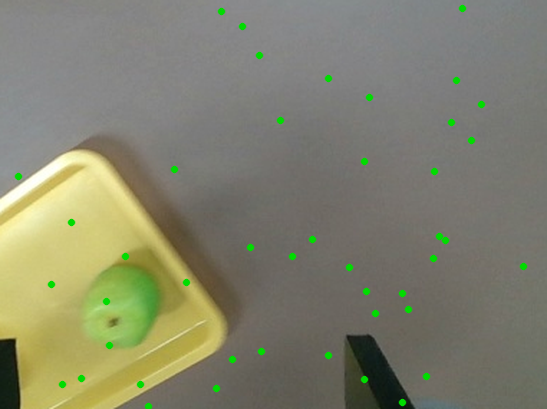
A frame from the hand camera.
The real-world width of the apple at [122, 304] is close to 0.072 m.
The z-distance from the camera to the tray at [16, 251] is 0.616 m.
